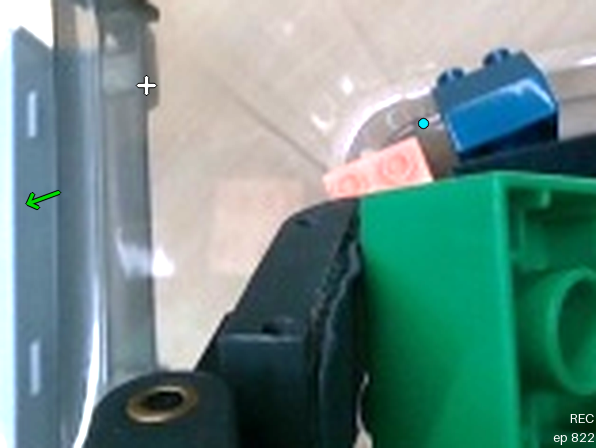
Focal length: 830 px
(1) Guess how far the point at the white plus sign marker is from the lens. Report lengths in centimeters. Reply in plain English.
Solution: Approximately 18.2 cm.
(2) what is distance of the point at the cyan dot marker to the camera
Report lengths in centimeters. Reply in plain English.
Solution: Depth: 27.3 cm.
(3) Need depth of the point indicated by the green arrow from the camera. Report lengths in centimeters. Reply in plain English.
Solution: The camera is 17.7 cm from the point indicated by the green arrow.
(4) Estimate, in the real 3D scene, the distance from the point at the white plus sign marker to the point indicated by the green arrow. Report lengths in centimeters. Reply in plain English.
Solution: I'd say 3.3 cm.
